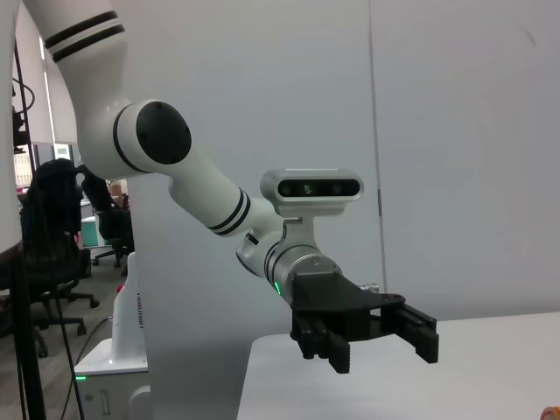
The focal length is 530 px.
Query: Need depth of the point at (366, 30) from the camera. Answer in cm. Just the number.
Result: 77.3
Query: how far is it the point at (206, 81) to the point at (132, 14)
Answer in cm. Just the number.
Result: 13.6
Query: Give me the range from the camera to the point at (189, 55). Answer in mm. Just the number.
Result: 770
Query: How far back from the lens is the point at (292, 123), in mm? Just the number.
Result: 789
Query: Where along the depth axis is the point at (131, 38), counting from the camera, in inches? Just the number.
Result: 30.1
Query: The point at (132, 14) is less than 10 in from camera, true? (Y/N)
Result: N
